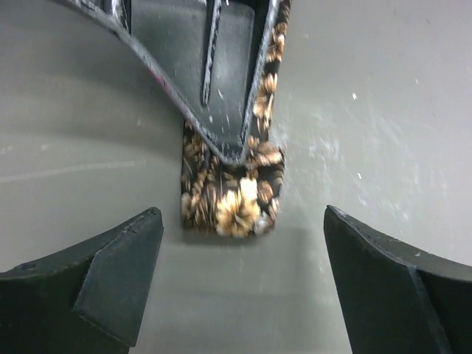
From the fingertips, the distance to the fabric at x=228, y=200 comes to 0.4 inches.
